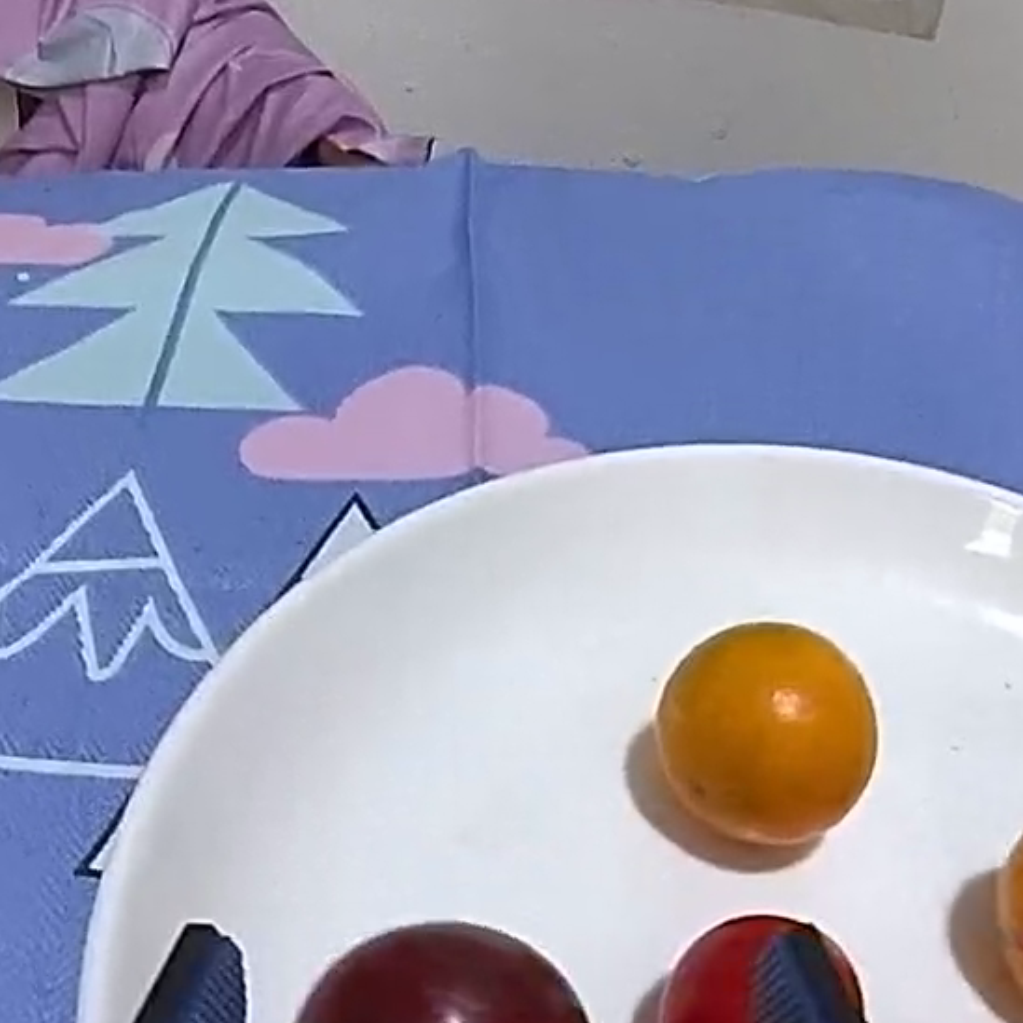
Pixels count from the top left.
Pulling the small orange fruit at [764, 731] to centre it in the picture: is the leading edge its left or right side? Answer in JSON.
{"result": "left"}
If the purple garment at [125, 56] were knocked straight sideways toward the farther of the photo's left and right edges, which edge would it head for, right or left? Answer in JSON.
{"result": "right"}
